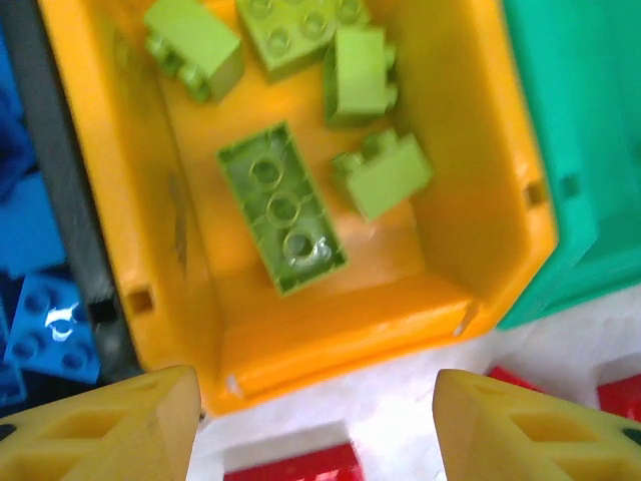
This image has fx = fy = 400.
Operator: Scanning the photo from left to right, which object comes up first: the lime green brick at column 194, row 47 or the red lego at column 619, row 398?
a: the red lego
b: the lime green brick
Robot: b
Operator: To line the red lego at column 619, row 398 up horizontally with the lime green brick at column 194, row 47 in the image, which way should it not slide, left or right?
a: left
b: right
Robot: b
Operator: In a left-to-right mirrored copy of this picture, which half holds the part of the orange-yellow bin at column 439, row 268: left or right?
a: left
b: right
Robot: a
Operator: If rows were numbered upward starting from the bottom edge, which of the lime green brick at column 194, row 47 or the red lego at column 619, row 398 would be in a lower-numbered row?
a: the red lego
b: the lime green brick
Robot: a
